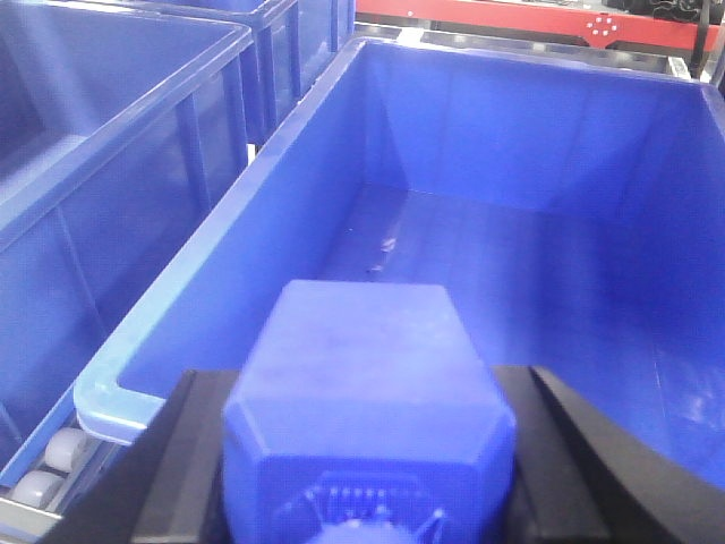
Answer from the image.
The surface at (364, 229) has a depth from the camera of 606 millimeters.
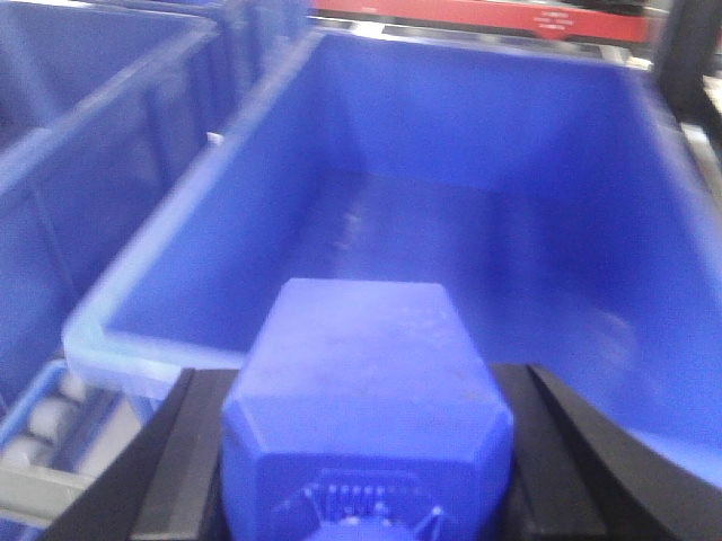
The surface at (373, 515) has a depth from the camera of 70 millimeters.
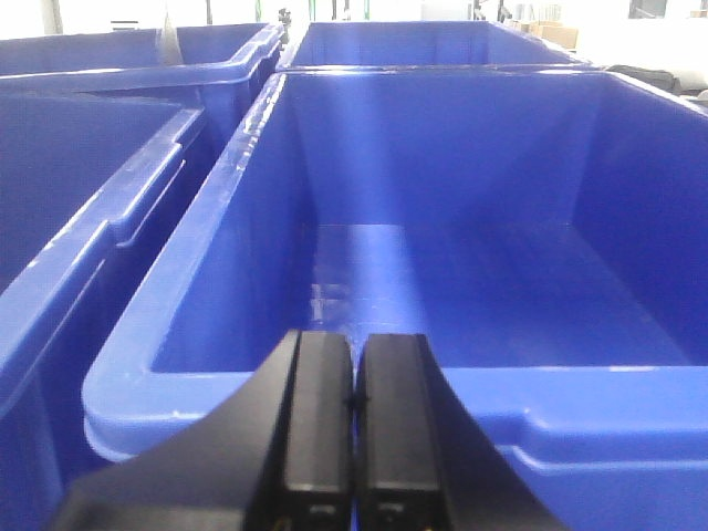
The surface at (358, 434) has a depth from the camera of 90 millimeters.
